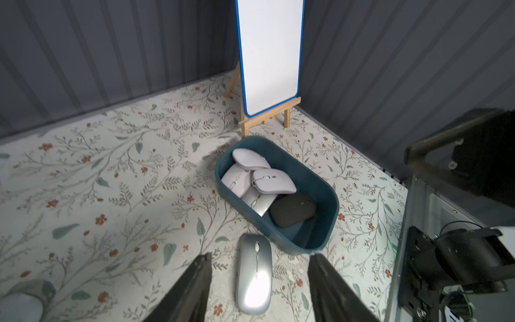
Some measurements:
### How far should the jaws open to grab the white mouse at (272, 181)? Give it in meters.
Maybe 0.054 m.

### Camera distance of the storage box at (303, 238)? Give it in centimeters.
It's 36.8 cm away.

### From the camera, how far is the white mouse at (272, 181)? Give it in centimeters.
It's 37.8 cm away.

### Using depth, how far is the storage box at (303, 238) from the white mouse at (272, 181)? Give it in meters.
About 0.124 m, straight-line.

